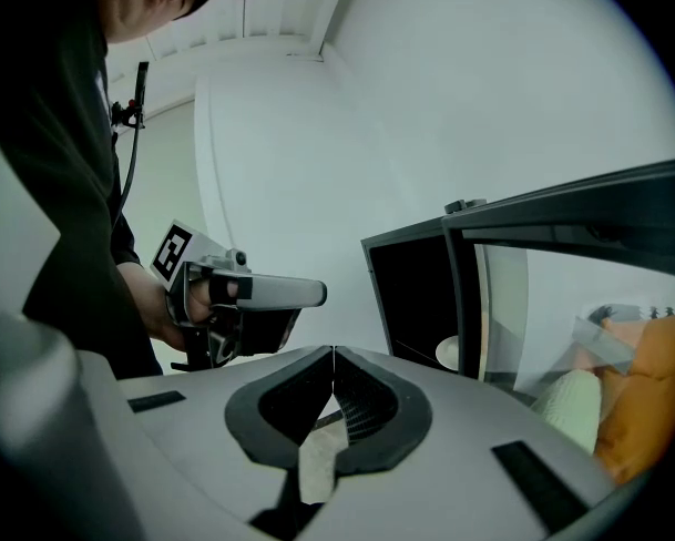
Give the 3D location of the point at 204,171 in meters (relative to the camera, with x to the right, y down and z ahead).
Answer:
(-0.692, -0.516, 0.652)

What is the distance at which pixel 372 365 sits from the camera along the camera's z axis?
8.0 cm

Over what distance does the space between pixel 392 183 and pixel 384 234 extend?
708 mm

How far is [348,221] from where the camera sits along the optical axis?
2.910 ft

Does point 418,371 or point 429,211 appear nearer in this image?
point 418,371

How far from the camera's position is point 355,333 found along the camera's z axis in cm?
90.6

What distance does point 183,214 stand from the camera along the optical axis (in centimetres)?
66.5

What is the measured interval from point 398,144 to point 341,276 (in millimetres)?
880

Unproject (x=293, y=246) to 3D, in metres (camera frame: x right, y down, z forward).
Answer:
(-0.218, -0.117, 0.803)

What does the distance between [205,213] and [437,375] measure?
38.44 inches

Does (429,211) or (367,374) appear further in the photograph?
(429,211)

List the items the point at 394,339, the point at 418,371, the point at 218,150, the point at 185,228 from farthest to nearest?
the point at 218,150
the point at 394,339
the point at 185,228
the point at 418,371

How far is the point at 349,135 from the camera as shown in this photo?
0.883 metres

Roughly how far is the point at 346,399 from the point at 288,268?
2.470ft

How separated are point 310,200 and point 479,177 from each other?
31.10 inches

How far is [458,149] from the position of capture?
0.543m

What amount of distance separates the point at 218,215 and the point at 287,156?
0.476 metres

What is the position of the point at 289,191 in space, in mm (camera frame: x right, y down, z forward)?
(-244, -407, 791)

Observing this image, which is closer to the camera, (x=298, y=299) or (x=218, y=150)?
(x=298, y=299)

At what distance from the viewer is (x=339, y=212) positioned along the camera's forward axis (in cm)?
87.3

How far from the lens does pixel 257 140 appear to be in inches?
28.69

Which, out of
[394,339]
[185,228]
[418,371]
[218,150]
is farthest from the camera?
[218,150]

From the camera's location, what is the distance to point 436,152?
645 mm
